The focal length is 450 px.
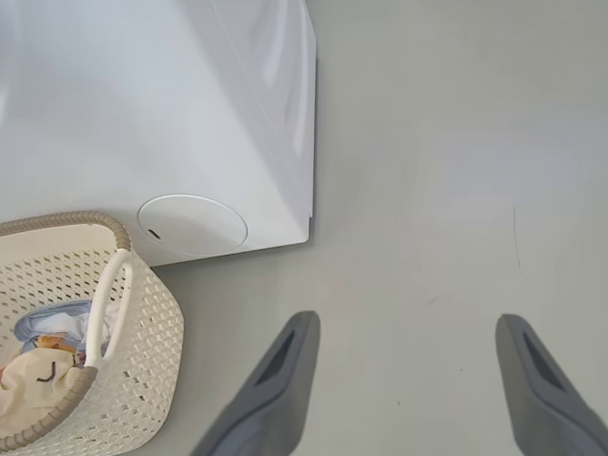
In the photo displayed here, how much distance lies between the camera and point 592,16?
612 millimetres

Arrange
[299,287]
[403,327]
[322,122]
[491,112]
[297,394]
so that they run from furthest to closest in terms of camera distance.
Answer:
[322,122], [491,112], [299,287], [403,327], [297,394]

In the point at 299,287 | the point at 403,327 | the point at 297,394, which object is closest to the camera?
the point at 297,394

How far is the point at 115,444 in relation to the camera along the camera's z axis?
1.373 feet

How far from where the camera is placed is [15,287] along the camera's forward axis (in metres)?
0.572

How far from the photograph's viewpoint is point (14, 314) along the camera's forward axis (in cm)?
59.7

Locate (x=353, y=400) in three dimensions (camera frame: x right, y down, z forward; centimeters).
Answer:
(4.6, 16.3, 41.1)

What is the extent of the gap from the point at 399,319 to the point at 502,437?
147 mm

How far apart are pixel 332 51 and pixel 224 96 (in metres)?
0.441

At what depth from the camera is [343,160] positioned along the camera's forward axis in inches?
23.68

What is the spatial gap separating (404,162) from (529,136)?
159 mm

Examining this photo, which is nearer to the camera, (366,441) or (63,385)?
(366,441)

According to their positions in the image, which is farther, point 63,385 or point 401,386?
point 63,385

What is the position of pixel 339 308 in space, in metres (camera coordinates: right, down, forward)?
(0.037, 0.086, 0.476)

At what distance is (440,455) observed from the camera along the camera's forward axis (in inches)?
13.98

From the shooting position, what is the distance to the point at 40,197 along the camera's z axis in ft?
1.570

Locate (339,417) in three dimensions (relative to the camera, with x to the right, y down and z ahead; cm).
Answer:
(3.3, 17.6, 40.7)

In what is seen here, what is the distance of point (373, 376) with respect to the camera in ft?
1.372

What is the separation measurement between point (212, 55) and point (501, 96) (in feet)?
1.330

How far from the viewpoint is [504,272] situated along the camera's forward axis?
1.413 feet

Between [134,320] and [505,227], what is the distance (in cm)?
37.5

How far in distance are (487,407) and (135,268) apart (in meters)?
0.335

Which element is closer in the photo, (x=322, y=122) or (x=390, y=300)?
(x=390, y=300)
